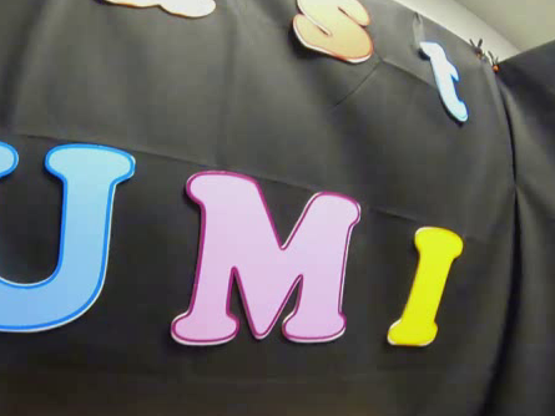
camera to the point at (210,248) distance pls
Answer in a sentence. The point at (210,248) is at a depth of 60.5 cm.
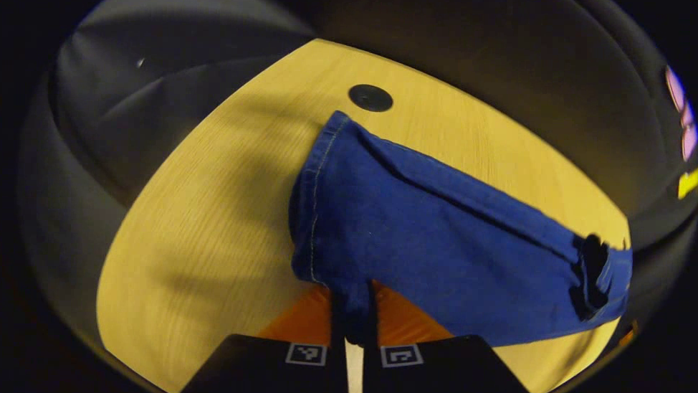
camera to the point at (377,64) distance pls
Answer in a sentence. The point at (377,64) is at a depth of 27.8 cm.
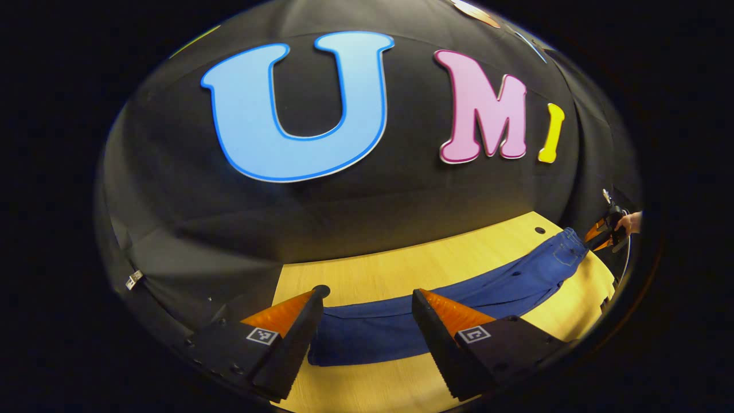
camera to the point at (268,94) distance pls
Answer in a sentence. The point at (268,94) is at a depth of 19.9 cm.
